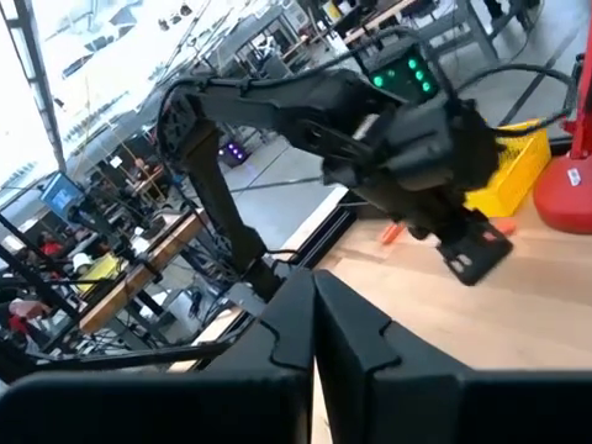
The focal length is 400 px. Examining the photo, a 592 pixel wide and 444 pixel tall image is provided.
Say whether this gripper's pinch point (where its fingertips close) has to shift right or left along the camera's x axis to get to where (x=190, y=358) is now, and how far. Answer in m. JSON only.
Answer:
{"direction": "left", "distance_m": 0.188}

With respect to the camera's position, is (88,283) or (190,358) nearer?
(190,358)

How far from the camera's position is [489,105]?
118.32 inches

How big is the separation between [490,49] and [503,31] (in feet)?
1.527

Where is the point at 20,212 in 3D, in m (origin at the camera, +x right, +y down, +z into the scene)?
(-3.172, -0.106, 4.433)

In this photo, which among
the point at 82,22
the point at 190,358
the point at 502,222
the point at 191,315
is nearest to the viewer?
the point at 502,222

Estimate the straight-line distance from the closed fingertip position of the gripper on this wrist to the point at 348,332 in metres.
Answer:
0.038

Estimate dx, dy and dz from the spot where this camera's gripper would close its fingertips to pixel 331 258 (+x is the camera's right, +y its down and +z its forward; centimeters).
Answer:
(6.1, 5.2, 66.2)

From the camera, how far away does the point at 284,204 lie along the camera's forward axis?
13.229 ft

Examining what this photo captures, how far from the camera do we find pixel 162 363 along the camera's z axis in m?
0.662

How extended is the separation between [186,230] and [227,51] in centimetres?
388.2

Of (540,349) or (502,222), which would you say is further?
(502,222)

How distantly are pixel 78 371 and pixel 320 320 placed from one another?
1.960 feet

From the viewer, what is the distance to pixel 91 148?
4.768 meters

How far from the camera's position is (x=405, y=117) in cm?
32.8

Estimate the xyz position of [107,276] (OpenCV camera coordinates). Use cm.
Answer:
(-98.0, 28.6, 203.7)

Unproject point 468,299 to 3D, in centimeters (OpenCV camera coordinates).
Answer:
(20.4, 9.2, 48.5)

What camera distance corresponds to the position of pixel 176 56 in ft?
16.352

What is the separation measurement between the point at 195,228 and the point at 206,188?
56.64 inches

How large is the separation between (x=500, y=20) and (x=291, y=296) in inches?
167.25

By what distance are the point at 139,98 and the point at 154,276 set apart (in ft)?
12.411

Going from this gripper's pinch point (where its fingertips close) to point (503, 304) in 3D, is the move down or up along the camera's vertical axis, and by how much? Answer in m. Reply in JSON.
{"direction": "down", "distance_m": 0.072}

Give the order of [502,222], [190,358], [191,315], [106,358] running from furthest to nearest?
[191,315], [190,358], [106,358], [502,222]

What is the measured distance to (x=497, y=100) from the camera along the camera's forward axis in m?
2.990

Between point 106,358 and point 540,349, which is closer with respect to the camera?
point 540,349

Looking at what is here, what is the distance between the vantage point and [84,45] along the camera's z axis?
14.956 feet

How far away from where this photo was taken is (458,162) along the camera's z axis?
0.984 feet
